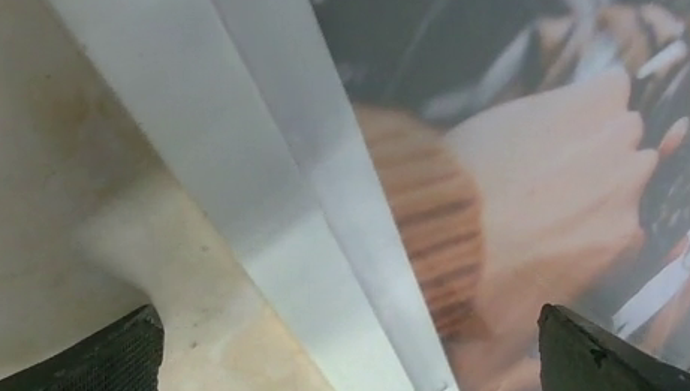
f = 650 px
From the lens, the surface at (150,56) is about 11.8 cm away.
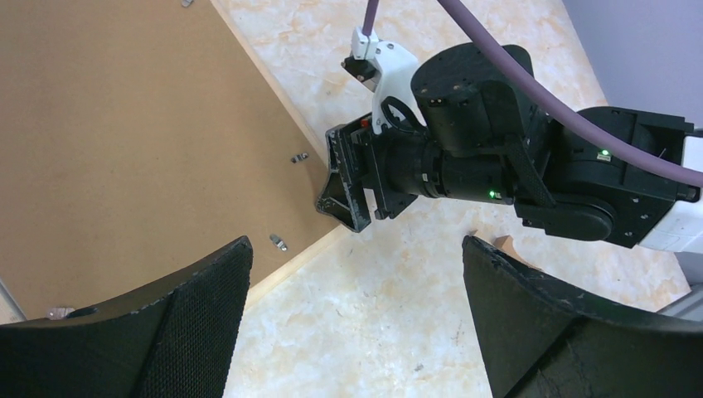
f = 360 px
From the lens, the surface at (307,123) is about 45.0 cm away.
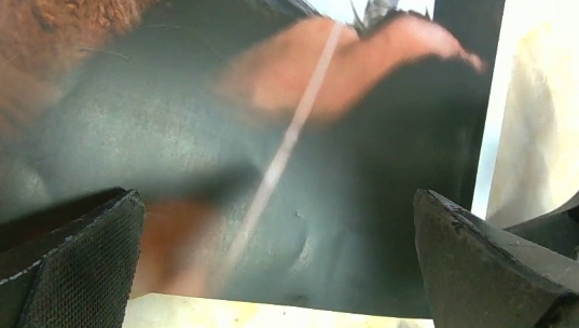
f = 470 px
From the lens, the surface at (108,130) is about 14.8 cm away.
